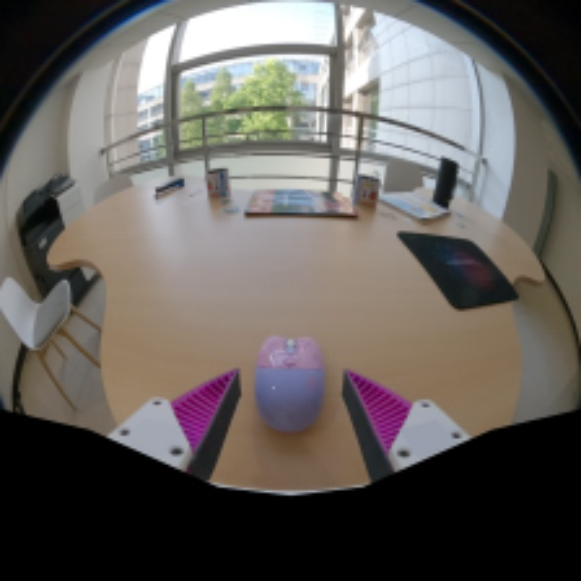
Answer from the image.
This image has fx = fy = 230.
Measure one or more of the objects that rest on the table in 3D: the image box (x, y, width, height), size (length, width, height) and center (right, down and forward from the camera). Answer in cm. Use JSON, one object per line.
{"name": "purple computer mouse", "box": [254, 337, 70, 96], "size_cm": [8.6, 5.9, 3.5], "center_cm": [-0.1, 8.7, 19.4]}

